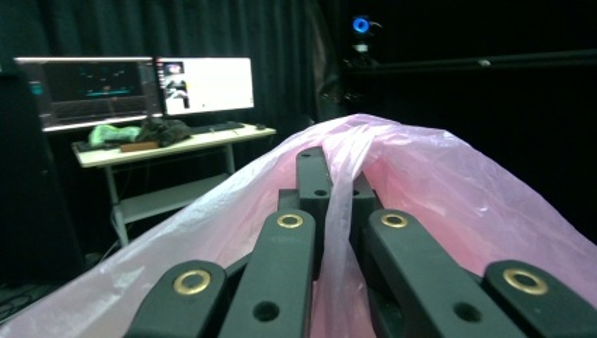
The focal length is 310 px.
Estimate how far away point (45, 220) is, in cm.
137.2
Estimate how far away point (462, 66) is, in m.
1.028
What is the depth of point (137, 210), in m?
1.863
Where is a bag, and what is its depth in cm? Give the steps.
Position in the image: (166, 131)
Edges: (141, 130), (188, 136)
Size in pixels = √((188 - 141)² + (136 - 130)²) = 47 px
Real size ≈ 23.3 cm
Depth = focal length · real size / size in pixels = 310 · 23.3 / 47 = 153.7 cm
